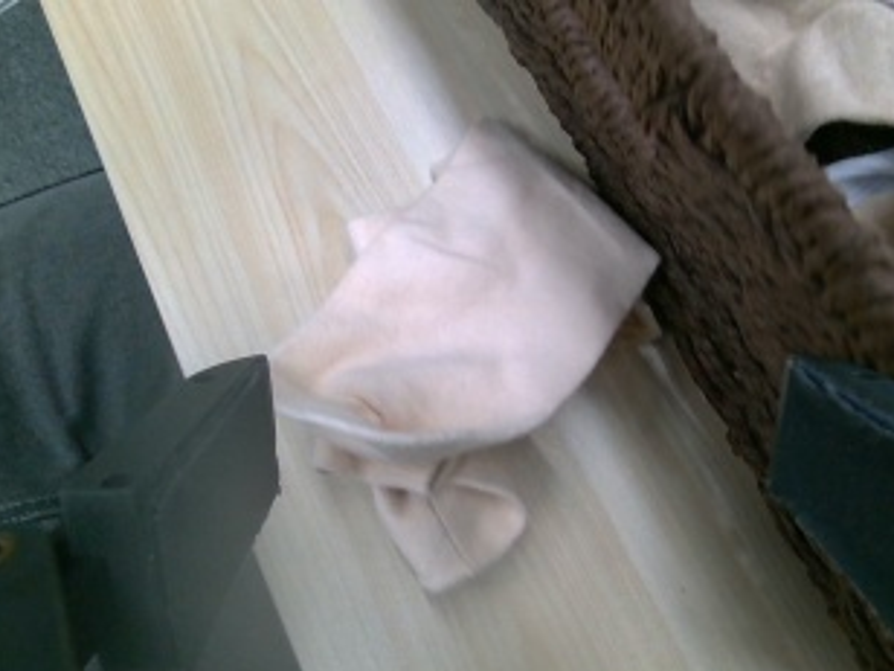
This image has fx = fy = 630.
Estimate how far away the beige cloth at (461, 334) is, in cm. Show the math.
Actual size ≈ 10.9 cm
Opposite edges: (372, 483), (560, 172)
Apparent size = √((560 - 372)² + (483 - 172)²) = 363 px
Depth = focal length × actual size / apparent size = 630 × 10.9 / 363 = 18.9 cm
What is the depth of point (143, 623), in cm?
6.6
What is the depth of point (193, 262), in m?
0.24
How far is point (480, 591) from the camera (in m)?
0.20
